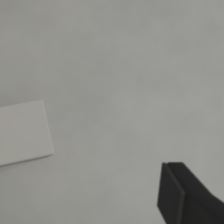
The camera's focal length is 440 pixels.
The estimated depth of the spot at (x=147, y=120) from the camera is 347mm.
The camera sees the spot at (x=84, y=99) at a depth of 336mm.
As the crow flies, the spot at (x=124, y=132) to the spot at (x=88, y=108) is 34mm.
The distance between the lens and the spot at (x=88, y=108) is 336mm.
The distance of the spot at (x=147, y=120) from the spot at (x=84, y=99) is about 51mm.
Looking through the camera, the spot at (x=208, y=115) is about 360mm away.
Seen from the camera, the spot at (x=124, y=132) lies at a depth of 340mm.
